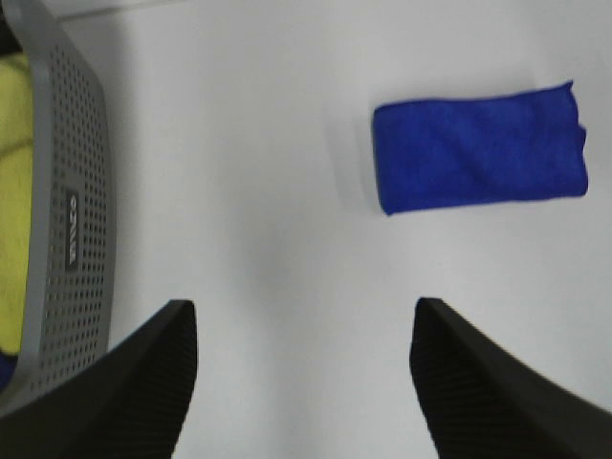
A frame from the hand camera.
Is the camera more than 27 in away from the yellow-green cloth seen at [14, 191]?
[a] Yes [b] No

b

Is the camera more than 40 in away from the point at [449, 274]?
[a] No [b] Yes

a

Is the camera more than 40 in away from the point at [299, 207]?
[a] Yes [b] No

b

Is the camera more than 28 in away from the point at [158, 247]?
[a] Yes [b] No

b

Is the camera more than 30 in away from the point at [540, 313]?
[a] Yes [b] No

b

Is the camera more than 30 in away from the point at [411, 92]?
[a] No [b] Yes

a

